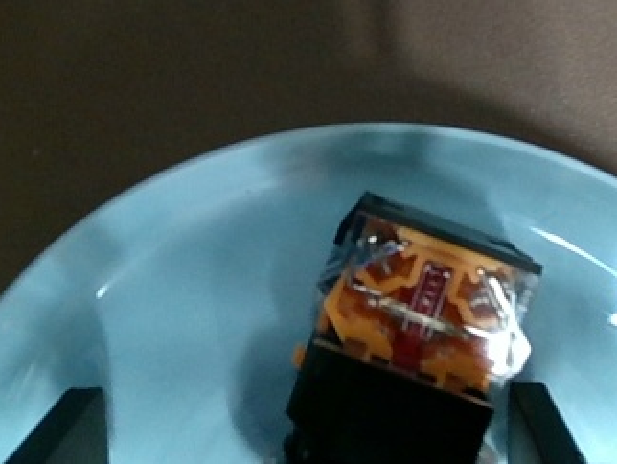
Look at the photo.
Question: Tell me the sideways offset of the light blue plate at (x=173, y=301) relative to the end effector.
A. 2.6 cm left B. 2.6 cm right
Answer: A.

